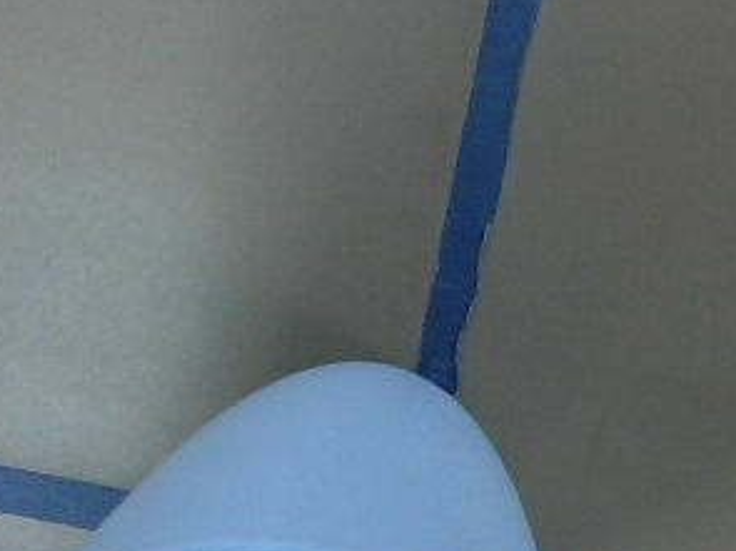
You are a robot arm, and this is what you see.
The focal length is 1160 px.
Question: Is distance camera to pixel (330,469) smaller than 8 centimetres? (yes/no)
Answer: no

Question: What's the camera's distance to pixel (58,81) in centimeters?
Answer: 24.0

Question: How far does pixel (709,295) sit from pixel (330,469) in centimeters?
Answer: 10.3

